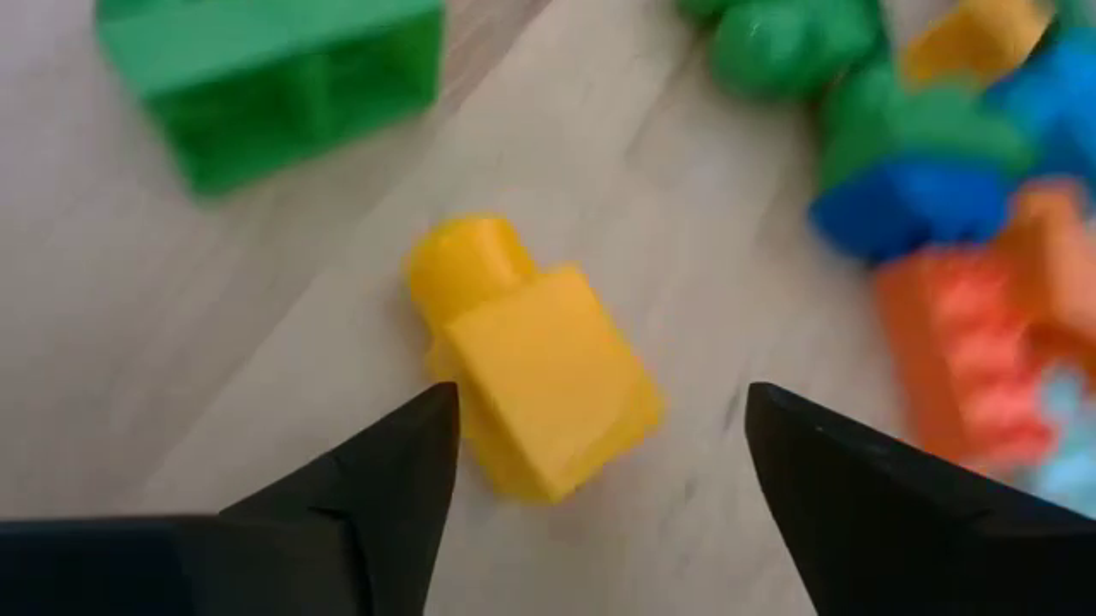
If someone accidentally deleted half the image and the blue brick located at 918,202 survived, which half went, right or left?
left
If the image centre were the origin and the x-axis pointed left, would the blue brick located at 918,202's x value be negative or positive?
negative
